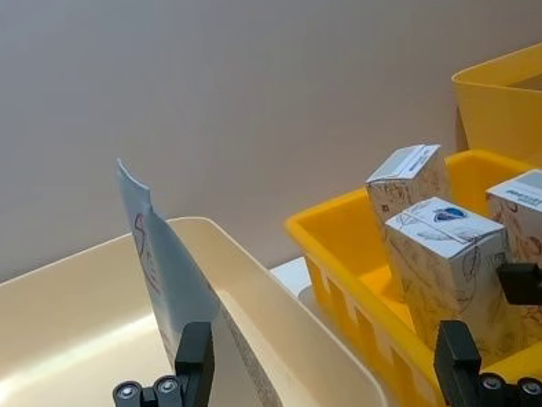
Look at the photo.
Depth reading at the point at <434, 202> (m)?
About 0.290 metres.
Depth reading at the point at <114, 202> (m)?
About 0.459 metres.
Depth reading at the point at <150, 83> (m)?
About 0.443 metres.
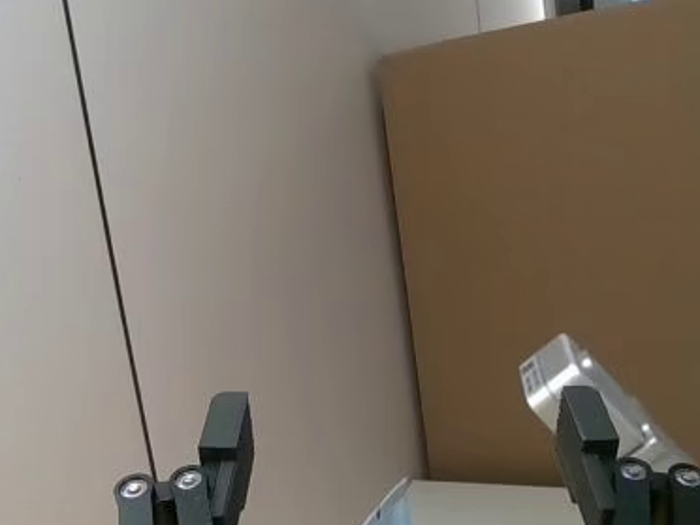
Depth reading at the point at <66, 362> (m)?
About 0.448 metres.
Depth reading at the point at <81, 253> (m)?
About 0.464 metres.
Depth reading at the point at <183, 87> (m)?
About 0.559 metres.
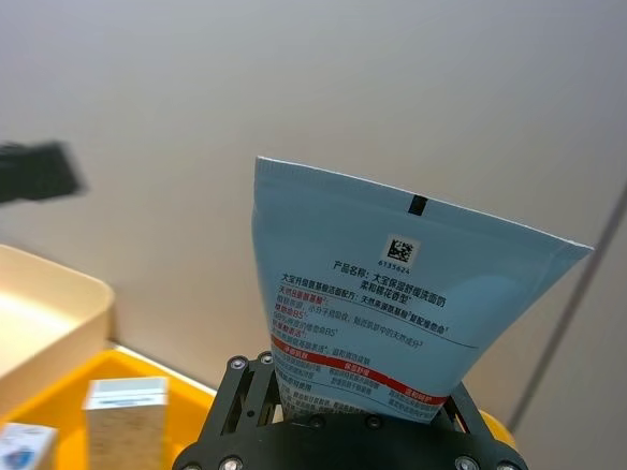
Depth reading at the point at <181, 292> (m)?
About 0.483 metres.
Depth reading at the point at <432, 179> (m)?
About 0.343 metres.
Depth reading at the point at <299, 385> (m)?
About 0.121 metres.
